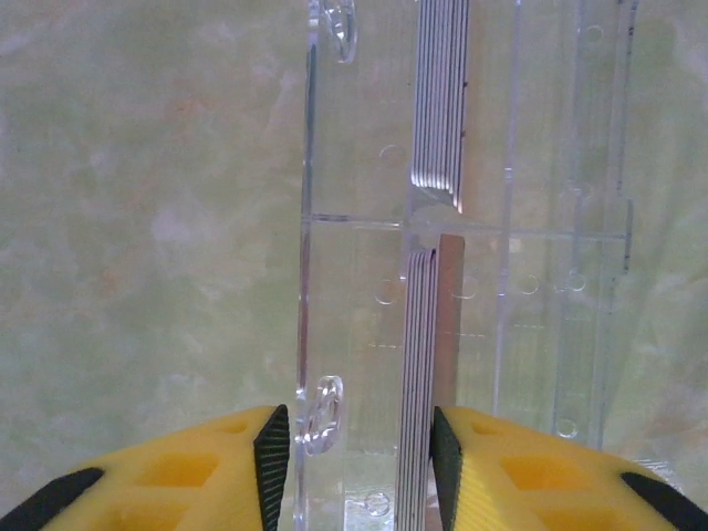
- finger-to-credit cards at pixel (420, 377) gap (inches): 0.6
